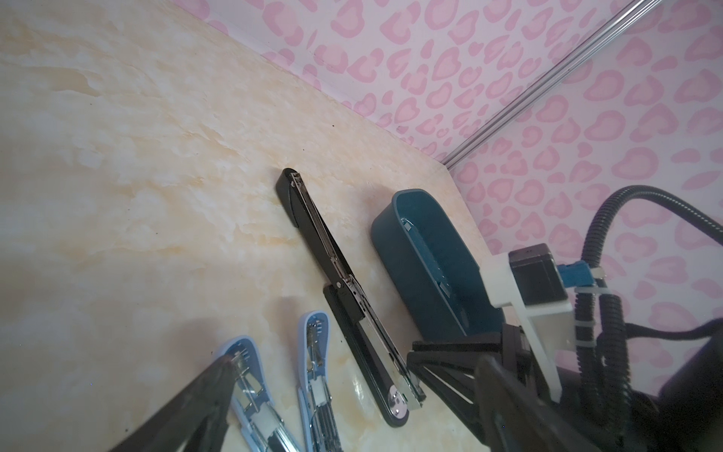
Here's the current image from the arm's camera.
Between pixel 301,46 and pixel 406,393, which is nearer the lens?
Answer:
Pixel 406,393.
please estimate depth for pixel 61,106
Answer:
Roughly 20.7cm.
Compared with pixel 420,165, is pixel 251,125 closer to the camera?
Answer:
Yep.
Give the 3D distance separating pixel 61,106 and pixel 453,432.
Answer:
Roughly 49.8cm.
